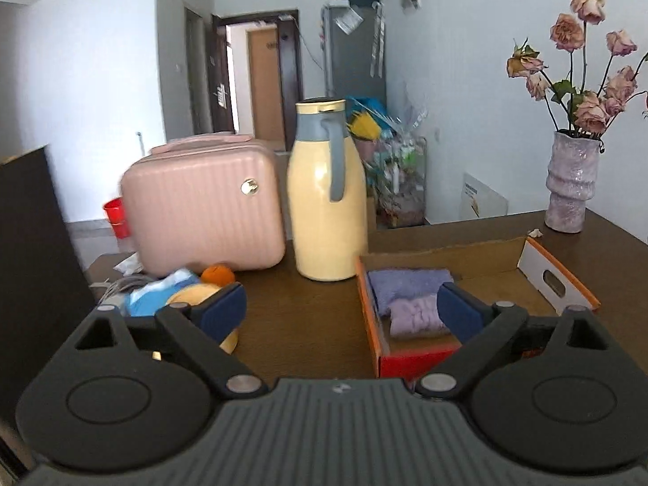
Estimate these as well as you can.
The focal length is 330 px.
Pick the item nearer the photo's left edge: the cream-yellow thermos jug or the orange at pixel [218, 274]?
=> The orange.
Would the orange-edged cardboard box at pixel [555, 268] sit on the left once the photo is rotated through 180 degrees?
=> Yes.
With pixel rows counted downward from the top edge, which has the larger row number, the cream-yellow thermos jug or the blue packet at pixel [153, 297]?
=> The blue packet.
